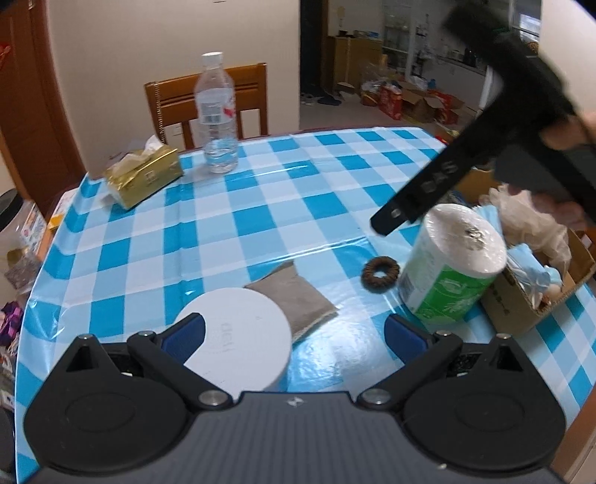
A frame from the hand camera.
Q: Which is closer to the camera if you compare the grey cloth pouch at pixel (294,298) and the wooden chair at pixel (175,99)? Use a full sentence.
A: The nearer to the camera, of the grey cloth pouch at pixel (294,298) and the wooden chair at pixel (175,99), is the grey cloth pouch.
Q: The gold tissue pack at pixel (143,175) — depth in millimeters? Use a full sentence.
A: Seen from the camera, the gold tissue pack at pixel (143,175) lies at a depth of 417 mm.
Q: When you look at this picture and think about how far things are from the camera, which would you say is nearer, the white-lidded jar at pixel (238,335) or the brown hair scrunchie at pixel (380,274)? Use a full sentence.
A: When the white-lidded jar at pixel (238,335) and the brown hair scrunchie at pixel (380,274) are compared by distance to the camera, the closer is the white-lidded jar.
